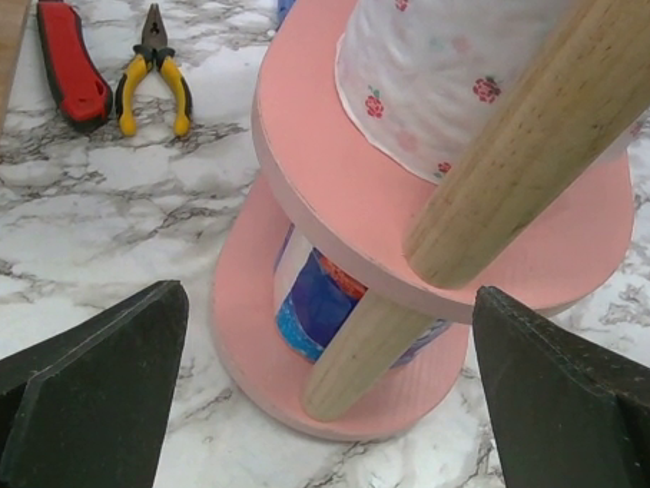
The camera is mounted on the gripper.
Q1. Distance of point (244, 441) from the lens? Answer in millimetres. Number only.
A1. 338

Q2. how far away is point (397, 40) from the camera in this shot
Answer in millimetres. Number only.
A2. 193

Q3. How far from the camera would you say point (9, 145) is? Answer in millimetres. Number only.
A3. 402

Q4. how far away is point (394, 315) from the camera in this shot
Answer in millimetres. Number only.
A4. 226

